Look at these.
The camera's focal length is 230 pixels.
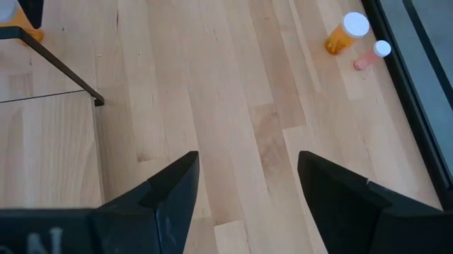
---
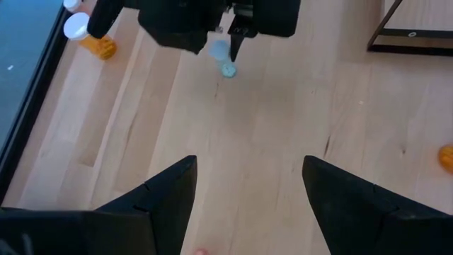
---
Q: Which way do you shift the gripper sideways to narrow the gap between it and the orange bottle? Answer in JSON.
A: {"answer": "left"}
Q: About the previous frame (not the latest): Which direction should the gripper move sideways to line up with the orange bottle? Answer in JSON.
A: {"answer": "left"}
